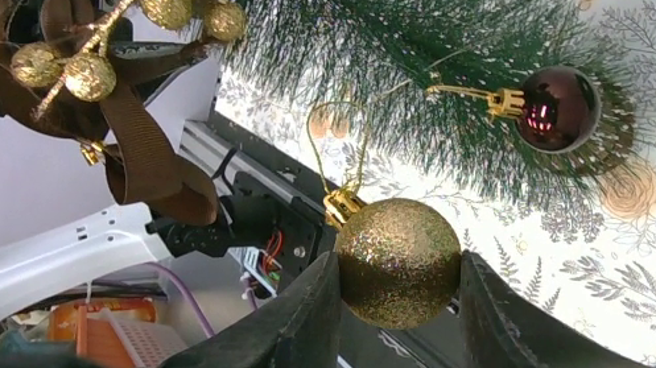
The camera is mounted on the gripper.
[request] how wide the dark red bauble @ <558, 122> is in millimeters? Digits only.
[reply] 32
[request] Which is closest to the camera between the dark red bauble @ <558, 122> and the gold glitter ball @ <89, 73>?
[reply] gold glitter ball
